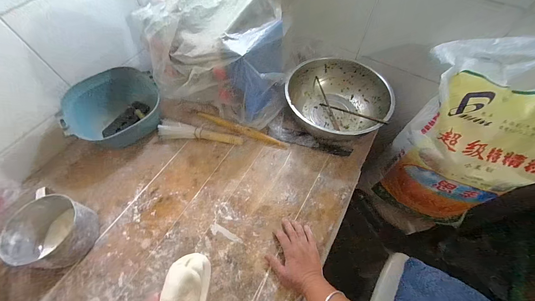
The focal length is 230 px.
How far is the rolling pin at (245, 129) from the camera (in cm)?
70.3
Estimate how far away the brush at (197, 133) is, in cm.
68.2
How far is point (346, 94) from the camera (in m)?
0.657
